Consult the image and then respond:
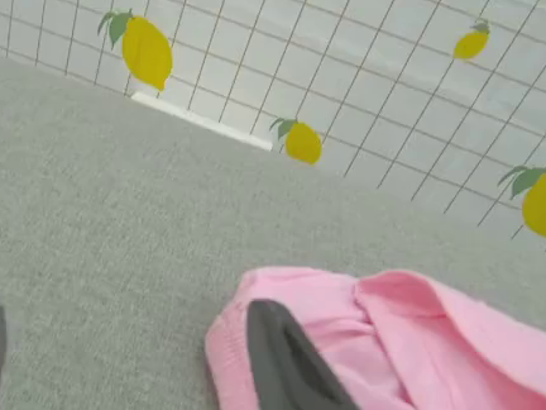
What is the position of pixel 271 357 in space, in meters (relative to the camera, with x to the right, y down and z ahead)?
(0.000, 0.023, 0.096)

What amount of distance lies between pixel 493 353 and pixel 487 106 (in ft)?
2.376

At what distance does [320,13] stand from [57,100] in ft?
1.790

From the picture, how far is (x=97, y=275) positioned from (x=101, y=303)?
1.7 centimetres

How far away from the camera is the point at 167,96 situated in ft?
3.051

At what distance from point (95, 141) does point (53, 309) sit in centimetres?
14.5

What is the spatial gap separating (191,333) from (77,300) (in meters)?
0.048

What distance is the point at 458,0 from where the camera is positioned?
0.846m

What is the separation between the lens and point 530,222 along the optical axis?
97.0cm

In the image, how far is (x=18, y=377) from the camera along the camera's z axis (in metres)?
0.198

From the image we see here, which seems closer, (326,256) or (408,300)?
(408,300)

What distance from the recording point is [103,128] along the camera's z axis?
0.368 meters

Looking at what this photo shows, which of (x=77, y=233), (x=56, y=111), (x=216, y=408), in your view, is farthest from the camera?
(x=56, y=111)

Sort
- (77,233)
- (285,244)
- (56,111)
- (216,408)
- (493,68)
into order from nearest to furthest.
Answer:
1. (216,408)
2. (77,233)
3. (285,244)
4. (56,111)
5. (493,68)

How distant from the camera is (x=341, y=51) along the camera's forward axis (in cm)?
88.4

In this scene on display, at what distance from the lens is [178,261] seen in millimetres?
283

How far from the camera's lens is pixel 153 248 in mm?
283

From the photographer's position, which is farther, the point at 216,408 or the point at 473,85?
the point at 473,85

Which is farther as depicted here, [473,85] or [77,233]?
[473,85]

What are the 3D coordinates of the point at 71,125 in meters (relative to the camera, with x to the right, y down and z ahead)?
(-0.118, -0.049, 0.357)

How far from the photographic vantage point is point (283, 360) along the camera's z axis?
0.095 m

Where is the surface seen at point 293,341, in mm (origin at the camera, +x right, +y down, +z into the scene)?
(3, 21, 99)

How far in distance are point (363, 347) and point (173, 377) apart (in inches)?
2.67
